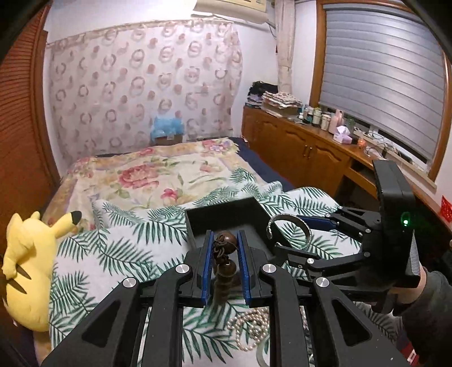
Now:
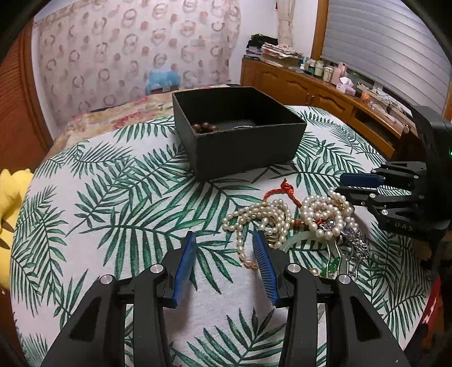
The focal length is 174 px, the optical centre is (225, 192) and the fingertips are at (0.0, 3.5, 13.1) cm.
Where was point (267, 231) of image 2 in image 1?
[255, 330]
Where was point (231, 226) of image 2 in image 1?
[232, 326]
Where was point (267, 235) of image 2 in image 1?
[255, 333]
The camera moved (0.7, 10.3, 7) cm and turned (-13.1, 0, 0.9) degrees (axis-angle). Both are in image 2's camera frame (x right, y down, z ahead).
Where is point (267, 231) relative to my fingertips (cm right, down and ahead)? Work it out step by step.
In image 1: (255, 330)
Lens distortion: too large to triangulate
Depth by eye ≈ 13.7 cm
Right of the camera ≈ 3.4 cm
Down from the camera ≈ 3.2 cm
Offset = (right, down, depth) − fingertips = (3.4, 3.2, 13.7) − (0.0, 3.5, 13.1) = (3.4, -0.3, 0.6) cm
Would closing now pinch that exact spot? maybe
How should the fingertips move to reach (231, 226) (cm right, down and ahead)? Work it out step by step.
In image 1: (232, 326)
Lens distortion: too large to triangulate
Depth by eye ≈ 14.3 cm
Right of the camera = (x − centre x) × depth ÷ focal length = (231 − 225) × 14.3 ÷ 174 = 0.5 cm
Down from the camera = (y − centre y) × depth ÷ focal length = (226 − 192) × 14.3 ÷ 174 = 2.8 cm
Offset = (right, down, depth) − fingertips = (0.5, 2.8, 14.3) − (0.0, 3.5, 13.1) = (0.5, -0.7, 1.2) cm
Would closing now pinch that exact spot? maybe
